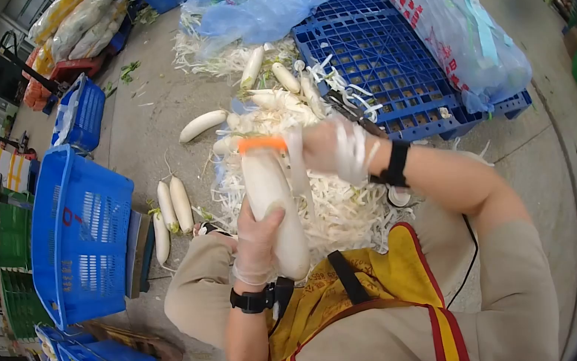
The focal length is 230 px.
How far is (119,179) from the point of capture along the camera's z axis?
71.4cm

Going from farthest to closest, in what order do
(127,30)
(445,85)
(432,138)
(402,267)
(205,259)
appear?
(127,30) → (432,138) → (445,85) → (205,259) → (402,267)

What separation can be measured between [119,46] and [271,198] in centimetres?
240.5

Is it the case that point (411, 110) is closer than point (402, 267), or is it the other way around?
point (402, 267)

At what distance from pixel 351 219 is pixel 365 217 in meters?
0.066

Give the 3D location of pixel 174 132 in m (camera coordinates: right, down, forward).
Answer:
(-0.548, -0.232, 0.993)

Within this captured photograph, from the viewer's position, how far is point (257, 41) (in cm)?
93.6

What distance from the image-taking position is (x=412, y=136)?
2.043 feet

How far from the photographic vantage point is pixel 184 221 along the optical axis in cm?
81.4

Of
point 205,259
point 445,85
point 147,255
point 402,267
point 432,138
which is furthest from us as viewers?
point 147,255

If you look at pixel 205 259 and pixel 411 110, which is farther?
pixel 411 110

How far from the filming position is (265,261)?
1.029ft

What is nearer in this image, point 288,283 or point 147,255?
point 288,283

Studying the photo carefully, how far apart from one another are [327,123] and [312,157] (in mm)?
50

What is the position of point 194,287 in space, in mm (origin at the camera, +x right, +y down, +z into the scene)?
(-178, 207, 378)

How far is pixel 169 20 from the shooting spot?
1.332 metres

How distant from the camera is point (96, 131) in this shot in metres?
1.143

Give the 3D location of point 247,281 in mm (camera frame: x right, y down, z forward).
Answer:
(-57, 147, 304)

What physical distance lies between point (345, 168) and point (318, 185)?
424mm

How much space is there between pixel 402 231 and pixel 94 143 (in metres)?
1.769

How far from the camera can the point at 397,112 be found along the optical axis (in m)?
0.653

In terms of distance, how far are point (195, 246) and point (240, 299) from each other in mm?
345

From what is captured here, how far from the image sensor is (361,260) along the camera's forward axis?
0.480 metres
